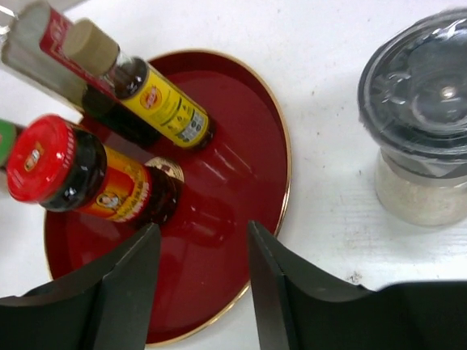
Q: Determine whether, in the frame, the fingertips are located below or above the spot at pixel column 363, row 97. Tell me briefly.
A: In the frame, the fingertips are below the spot at pixel column 363, row 97.
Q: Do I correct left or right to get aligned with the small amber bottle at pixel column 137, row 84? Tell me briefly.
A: Easy: left.
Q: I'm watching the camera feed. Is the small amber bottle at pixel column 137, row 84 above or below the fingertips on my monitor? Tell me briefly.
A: The small amber bottle at pixel column 137, row 84 appears above the fingertips in the photo.
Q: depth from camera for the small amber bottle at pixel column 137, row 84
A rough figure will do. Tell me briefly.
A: Roughly 23 centimeters.
